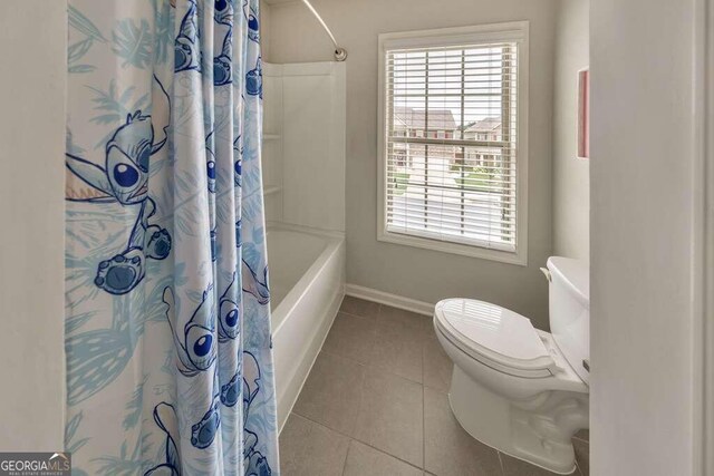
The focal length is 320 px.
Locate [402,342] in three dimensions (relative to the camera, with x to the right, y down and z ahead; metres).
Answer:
(0.29, 0.68, 2.08)

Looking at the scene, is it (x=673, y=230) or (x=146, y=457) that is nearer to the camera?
(x=673, y=230)

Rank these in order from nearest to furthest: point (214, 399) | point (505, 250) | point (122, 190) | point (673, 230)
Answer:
point (673, 230) < point (122, 190) < point (214, 399) < point (505, 250)

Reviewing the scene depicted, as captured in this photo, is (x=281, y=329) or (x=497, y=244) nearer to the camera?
(x=281, y=329)

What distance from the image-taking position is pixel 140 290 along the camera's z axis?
0.60 meters

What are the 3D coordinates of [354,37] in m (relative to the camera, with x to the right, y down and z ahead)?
(-0.02, -1.49, 2.37)

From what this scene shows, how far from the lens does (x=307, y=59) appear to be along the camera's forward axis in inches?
100

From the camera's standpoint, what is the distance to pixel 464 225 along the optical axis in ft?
7.49

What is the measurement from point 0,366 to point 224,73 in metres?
0.65

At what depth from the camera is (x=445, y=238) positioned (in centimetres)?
234

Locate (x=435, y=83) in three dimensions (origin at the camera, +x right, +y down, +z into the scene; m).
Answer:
(0.54, -1.07, 2.21)

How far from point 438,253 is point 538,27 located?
1.54 metres

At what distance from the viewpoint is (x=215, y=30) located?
705mm

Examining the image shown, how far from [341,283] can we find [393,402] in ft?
3.76

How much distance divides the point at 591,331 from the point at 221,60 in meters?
1.00

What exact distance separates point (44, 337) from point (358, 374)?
1645mm

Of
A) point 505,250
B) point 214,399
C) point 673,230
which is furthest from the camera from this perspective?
point 505,250

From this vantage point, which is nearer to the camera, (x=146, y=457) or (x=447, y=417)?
(x=146, y=457)

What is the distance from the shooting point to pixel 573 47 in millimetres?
1656

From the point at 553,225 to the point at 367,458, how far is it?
1.69 m

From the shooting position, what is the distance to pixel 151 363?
632 mm

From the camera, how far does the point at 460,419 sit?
58.4 inches

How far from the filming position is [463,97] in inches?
84.7
